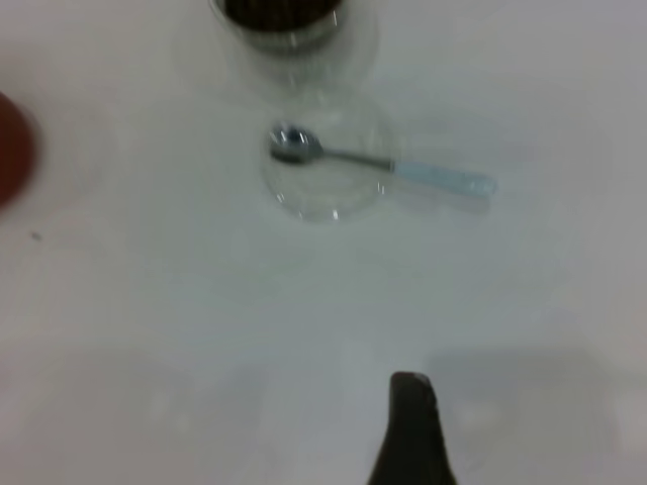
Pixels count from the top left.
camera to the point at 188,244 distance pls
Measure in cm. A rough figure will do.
Along the camera's viewing axis, the point at 188,244 is 40cm out.
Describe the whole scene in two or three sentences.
A spoon with a light blue handle lies across a small clear round dish on a pale, smooth surface. A container with dark contents is cut off at the top edge, and part of a rounded reddish-brown object shows at the left. A black gripper finger reaches in from the bottom.
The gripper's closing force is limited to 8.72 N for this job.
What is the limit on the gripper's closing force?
The closing force is limited to 8.72 N.
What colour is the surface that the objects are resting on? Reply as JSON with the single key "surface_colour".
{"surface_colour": "white"}
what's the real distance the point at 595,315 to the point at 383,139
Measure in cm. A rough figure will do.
The point at 595,315 and the point at 383,139 sit about 17cm from each other.
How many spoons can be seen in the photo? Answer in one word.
One
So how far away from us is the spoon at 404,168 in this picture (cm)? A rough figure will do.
In this image, the depth of the spoon at 404,168 is roughly 40cm.
